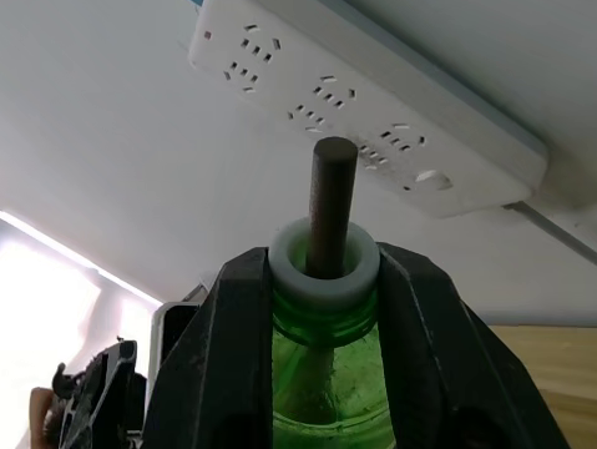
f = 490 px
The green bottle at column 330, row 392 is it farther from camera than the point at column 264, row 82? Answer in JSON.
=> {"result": false}
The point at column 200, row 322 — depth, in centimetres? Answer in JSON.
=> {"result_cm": 7.3}
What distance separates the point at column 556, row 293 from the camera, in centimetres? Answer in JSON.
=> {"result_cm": 36.7}
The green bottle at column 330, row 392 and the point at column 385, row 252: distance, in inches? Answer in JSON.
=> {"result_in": 1.3}
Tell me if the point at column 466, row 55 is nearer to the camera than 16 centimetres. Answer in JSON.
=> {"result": false}
